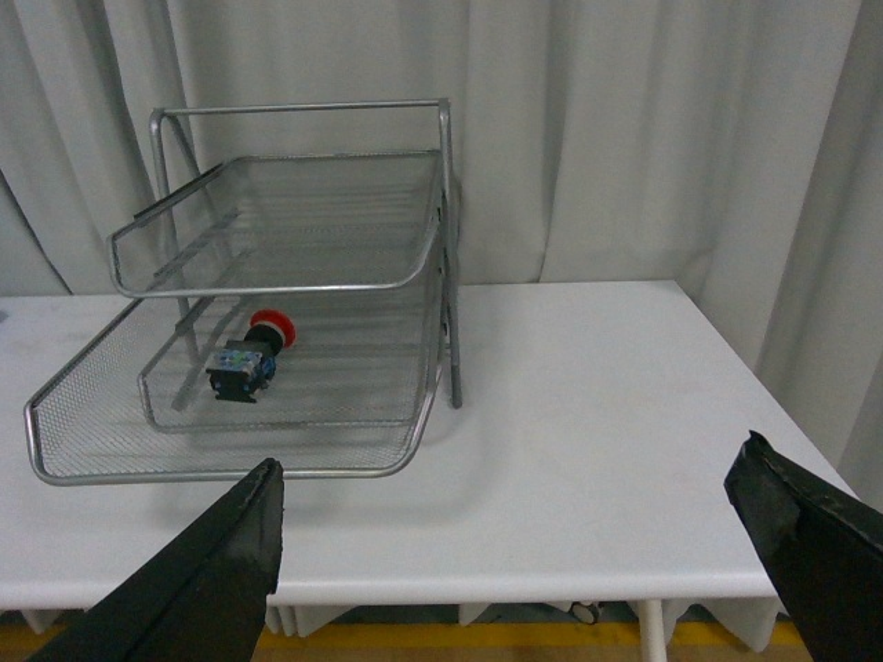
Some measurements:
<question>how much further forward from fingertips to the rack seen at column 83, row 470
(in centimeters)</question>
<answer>18.2 centimeters.</answer>
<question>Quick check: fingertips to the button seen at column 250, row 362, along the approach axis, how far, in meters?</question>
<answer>Around 0.256 meters to go.</answer>
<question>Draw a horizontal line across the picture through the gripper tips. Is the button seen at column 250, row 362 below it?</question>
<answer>No.</answer>
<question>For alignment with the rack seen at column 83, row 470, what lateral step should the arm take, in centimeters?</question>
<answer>My estimate is 23.8 centimeters to the left.</answer>
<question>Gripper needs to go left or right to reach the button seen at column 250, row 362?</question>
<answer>I'd say left.</answer>
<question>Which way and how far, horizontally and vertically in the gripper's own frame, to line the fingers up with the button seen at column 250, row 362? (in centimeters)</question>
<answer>It's 14.7 centimeters to the left and 14.3 centimeters down in the gripper's frame.</answer>
